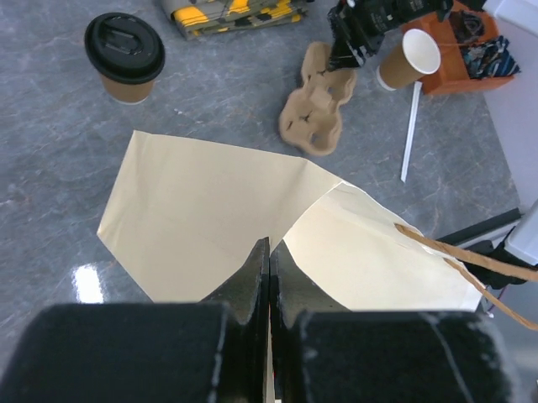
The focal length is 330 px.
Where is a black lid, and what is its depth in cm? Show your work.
Pixel: (123, 46)
Edge pixels: (86, 48), (163, 48)
Size in pixels = 163 - 86 = 77 px
Physical size ≈ 8.5 cm
Distance = focal length * physical size / size in pixels = 330 * 8.5 / 77 = 36.4 cm
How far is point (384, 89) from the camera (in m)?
0.671
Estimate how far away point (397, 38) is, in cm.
71.7
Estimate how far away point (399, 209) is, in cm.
62.7
